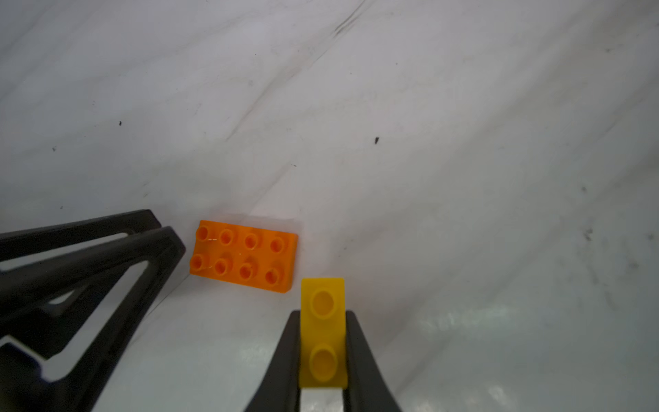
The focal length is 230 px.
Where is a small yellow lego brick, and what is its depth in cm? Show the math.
Position in the image: (323, 371)
Endpoints: (300, 333), (345, 333)
Span in the image = 345 - 300 = 45 px
Actual span ≈ 1.5 cm
Depth = focal length · actual span / span in the image = 230 · 1.5 / 45 = 7.7 cm
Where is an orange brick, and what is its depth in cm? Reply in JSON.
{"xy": [243, 255], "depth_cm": 13.3}
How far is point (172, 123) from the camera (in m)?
0.178
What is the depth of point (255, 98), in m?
0.168
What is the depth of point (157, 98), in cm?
18.6
